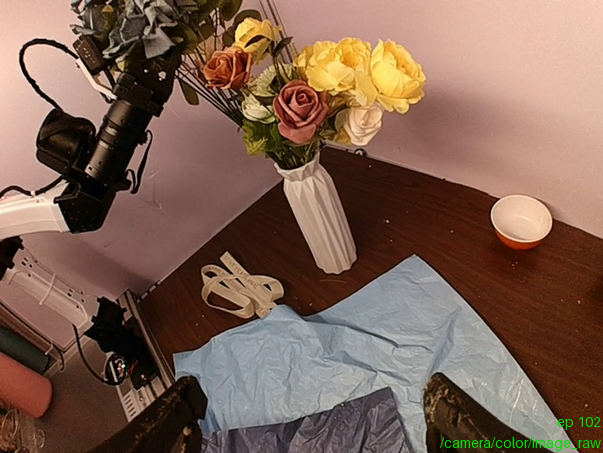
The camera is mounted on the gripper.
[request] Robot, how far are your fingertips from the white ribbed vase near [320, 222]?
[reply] 42.0 cm
